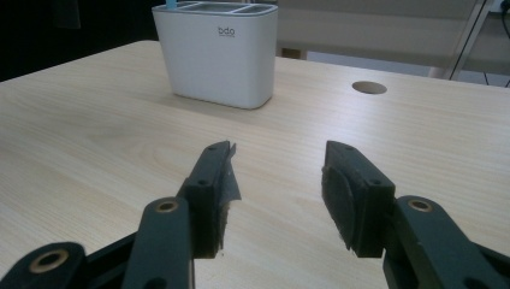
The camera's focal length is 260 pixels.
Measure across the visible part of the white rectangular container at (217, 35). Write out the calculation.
Real size ≈ 14.6 cm
Edges: (162, 52), (275, 56)
Size in the image = √((275 − 162)² + (56 − 52)²) = 113 px
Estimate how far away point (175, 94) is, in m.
0.377
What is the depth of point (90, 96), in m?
0.376
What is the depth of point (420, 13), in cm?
126.1
